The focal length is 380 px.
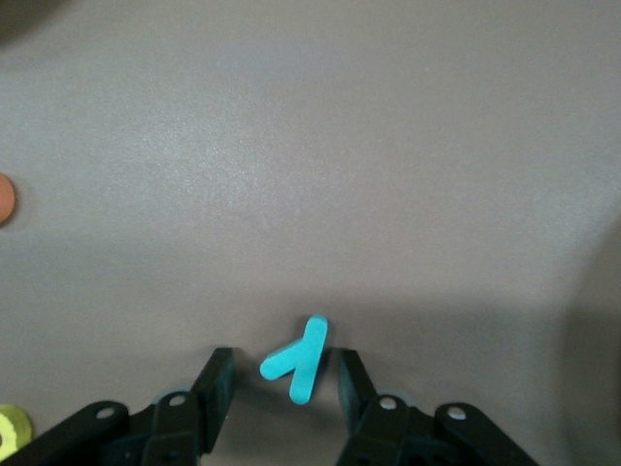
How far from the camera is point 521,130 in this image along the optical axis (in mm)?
153

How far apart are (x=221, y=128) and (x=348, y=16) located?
0.237 feet

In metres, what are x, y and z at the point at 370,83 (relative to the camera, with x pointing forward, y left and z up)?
(0.157, -0.024, 0.063)

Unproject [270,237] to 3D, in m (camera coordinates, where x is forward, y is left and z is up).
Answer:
(0.158, 0.018, -0.001)

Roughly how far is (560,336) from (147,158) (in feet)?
0.613

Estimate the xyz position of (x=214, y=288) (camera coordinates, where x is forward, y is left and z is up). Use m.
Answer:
(0.159, 0.042, -0.023)

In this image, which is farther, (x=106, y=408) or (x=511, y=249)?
(x=511, y=249)

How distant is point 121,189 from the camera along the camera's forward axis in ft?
0.534

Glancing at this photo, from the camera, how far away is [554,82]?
0.153m

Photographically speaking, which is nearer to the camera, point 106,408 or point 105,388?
point 106,408

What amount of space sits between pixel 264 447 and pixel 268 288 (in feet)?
0.218

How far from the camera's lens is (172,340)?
160 millimetres

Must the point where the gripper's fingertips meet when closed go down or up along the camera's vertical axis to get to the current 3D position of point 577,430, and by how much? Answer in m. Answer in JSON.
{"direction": "down", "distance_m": 0.018}

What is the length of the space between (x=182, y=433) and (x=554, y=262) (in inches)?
5.82

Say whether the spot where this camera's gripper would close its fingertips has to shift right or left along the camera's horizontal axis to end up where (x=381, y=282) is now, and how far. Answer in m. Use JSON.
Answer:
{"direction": "right", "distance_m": 0.039}

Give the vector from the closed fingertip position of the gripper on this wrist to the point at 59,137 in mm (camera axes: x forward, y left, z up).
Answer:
(1, 102, 103)

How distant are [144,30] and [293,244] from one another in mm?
115

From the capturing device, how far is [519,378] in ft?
0.493

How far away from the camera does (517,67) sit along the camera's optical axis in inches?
6.05

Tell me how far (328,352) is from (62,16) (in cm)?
18.9

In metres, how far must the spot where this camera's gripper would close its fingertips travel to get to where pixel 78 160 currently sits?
0.131

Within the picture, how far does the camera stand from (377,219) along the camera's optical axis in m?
0.156

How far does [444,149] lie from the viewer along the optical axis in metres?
0.155

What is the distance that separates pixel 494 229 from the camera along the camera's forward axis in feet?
0.501
